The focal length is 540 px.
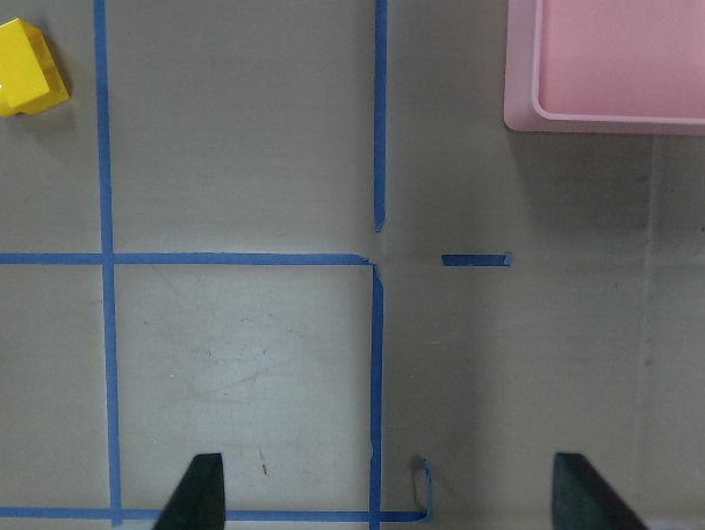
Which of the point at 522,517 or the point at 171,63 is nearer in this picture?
the point at 171,63

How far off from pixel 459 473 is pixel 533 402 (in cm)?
9.4

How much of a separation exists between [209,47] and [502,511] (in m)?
0.492

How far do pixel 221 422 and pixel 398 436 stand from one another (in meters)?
0.163

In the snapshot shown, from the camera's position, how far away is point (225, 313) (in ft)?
1.582

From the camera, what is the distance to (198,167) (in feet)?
1.545

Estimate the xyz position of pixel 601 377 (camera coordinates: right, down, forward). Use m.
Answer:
(0.224, 0.101, 0.486)

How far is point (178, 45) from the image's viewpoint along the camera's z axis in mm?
461

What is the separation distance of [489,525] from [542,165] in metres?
0.332

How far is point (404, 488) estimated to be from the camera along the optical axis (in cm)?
49.6

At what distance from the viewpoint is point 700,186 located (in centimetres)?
47.1

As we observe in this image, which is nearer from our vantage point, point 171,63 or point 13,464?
point 171,63

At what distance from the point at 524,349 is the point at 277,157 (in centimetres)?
27.8

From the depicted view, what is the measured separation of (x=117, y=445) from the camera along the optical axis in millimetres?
493

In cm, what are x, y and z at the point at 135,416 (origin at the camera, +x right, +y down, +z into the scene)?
(-19.9, 13.9, 49.1)

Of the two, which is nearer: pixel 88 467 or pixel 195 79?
pixel 195 79

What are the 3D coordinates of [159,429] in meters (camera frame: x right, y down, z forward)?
(-0.177, 0.151, 0.492)

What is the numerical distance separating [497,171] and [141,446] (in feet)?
1.334

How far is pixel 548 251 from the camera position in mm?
476

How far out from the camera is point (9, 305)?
0.482 meters

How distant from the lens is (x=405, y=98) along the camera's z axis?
46.5 centimetres
